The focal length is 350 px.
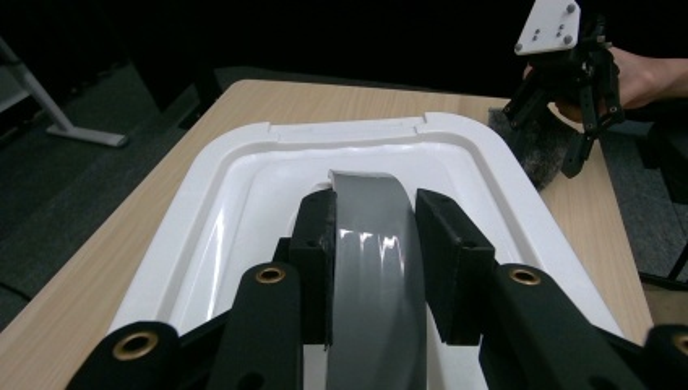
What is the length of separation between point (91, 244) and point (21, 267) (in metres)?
1.21

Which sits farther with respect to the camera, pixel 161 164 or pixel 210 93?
pixel 210 93

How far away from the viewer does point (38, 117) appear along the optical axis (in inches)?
77.66

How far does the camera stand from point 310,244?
7.5 centimetres

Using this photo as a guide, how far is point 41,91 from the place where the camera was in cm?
166.0

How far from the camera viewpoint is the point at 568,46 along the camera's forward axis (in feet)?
1.00

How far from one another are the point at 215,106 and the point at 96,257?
313 millimetres

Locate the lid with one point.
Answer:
[244,187]

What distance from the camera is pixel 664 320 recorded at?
0.39 meters

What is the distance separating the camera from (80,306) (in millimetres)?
368

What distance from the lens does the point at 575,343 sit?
5.2 cm

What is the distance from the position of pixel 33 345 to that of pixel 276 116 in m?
0.41

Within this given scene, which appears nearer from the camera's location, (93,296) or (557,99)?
(93,296)

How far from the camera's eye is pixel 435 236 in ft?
0.28

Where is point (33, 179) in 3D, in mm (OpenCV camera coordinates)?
(-1423, -72, 1600)

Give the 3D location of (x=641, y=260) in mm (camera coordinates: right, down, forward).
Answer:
(903, 199, 1061)

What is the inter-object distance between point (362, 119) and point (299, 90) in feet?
0.47

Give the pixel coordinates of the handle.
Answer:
(374, 275)
